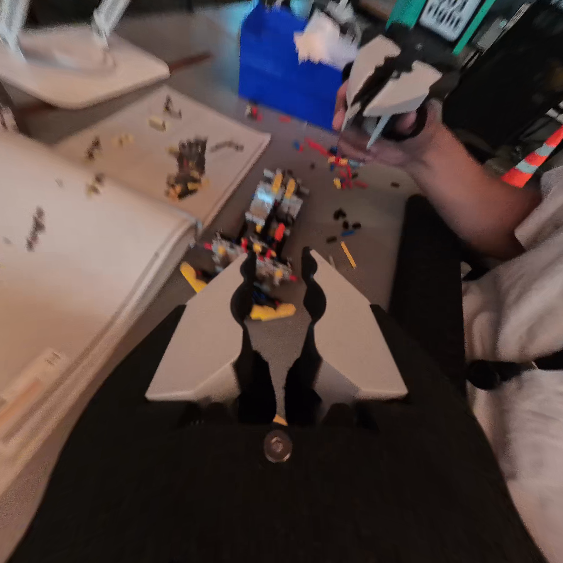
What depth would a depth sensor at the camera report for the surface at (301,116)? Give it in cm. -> approximately 47.9cm
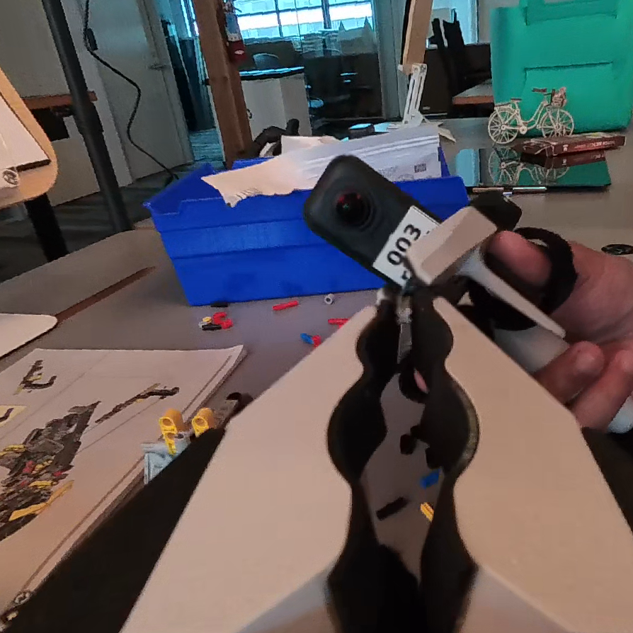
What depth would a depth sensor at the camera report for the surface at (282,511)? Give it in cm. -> approximately 8.0cm
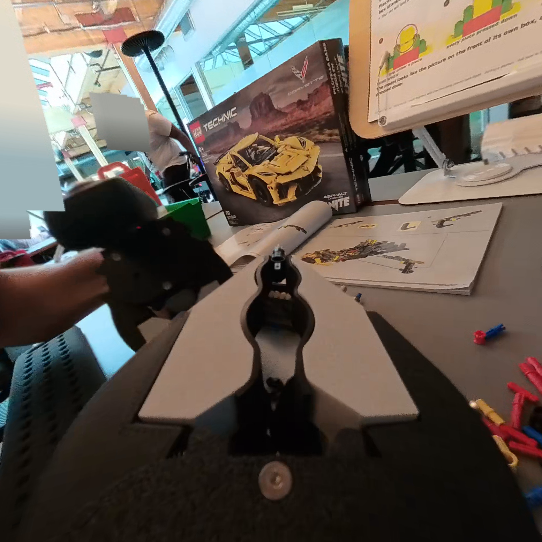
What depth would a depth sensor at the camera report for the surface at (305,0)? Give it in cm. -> approximately 441.2cm
